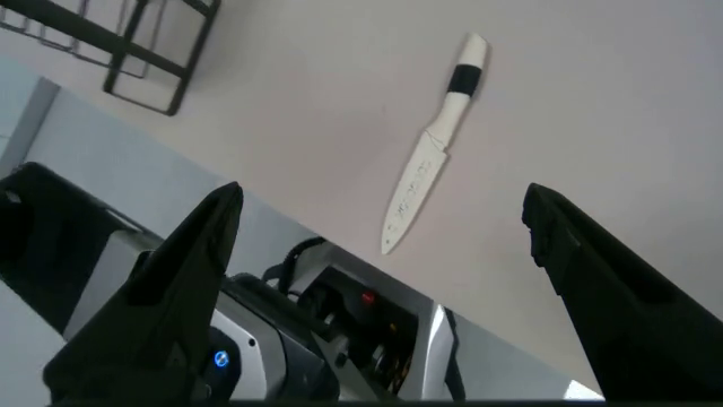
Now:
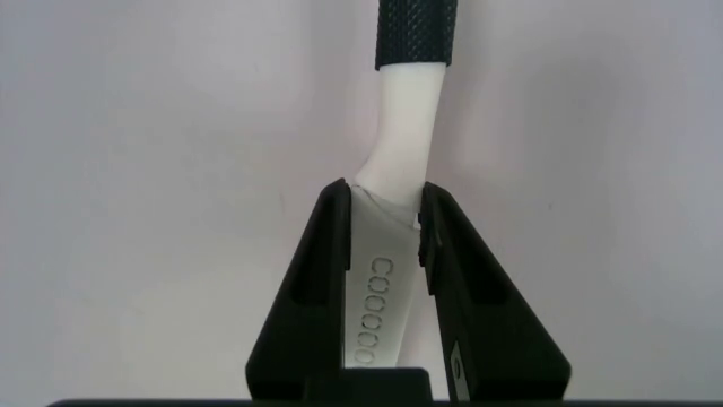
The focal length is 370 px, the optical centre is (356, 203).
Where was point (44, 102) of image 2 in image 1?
[295, 55]
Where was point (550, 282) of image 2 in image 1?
[510, 161]
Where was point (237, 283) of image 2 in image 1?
[354, 142]
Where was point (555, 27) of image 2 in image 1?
[526, 34]
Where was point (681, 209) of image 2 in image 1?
[590, 131]
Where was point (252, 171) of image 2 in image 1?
[373, 90]
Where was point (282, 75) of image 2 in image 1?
[395, 49]
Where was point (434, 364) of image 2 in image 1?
[441, 196]
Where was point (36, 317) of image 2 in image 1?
[264, 148]
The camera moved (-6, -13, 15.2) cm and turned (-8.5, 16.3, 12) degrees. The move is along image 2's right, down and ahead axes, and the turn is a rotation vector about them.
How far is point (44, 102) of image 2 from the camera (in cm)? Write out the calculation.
In image 1: (295, 55)
Lens distortion: small
Corrected for the turn = (295, 55) rotated by (8.5, -16.3, -12) degrees = (125, -3)
Disparity in y = -3 - 102 = -105 px
Pixels from centre = -3 - 203 = -206 px
Depth = (focal length * move down - pixels from centre * move ahead) / disparity = (370 * (-13) - (-206) * 15.2) / (-105) = (-4810 - (-3131.2)) / (-105) = -1678.8 / (-105) = 16.0 cm
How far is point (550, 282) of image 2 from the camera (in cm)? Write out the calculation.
In image 1: (510, 161)
Lens distortion: small
Corrected for the turn = (510, 161) rotated by (8.5, -16.3, -12) degrees = (383, 89)
Disparity in y = 89 - 282 = -193 px
Pixels from centre = 89 - 203 = -114 px
Depth = (focal length * move down - pixels from centre * move ahead) / disparity = (370 * (-13) - (-114) * 15.2) / (-193) = (-4810 - (-1732.8)) / (-193) = -3077.2 / (-193) = 15.9 cm
